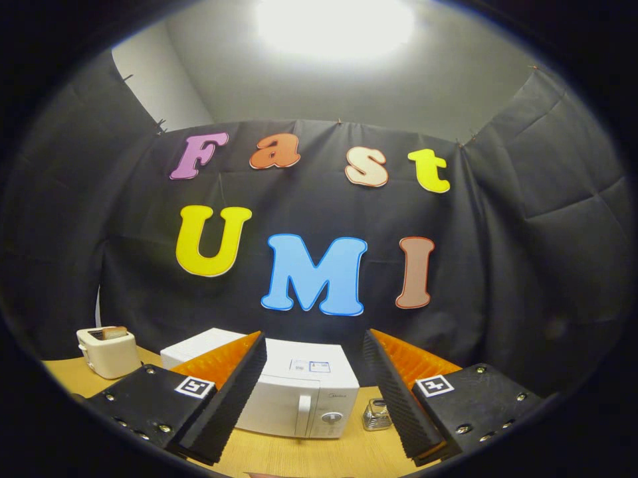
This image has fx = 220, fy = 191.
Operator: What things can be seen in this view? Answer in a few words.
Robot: Colorful letters, black cloth, white microwave, cream toaster-like object, small metallic object, gripper fingers, wooden surface
Operator: Tell which is farther away: point (265, 206) or the white microwave at pixel (292, 392).
Robot: Point (265, 206).
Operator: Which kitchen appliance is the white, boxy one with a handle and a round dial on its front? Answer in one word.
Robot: Microwave
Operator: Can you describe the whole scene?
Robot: A fisheye view looks past two black and orange gripper fingers toward a wooden surface holding a white microwave, a cream toaster-like object and a small metallic object. Behind them hangs a black cloth with colorful letters that spell "Fast UMI". A bright light shines from the ceiling above.
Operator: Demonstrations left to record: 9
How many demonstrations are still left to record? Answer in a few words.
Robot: 9 demonstrations
Operator: checking depth order, point (324, 291) or point (182, 342) nearer the camera?
Robot: Point (182, 342).
Operator: Relative to the camera, is point (408, 133) nearer than point (239, 264)? Yes or no?
Robot: No.
Operator: Range to point (313, 242)?
Robot: 728 mm.
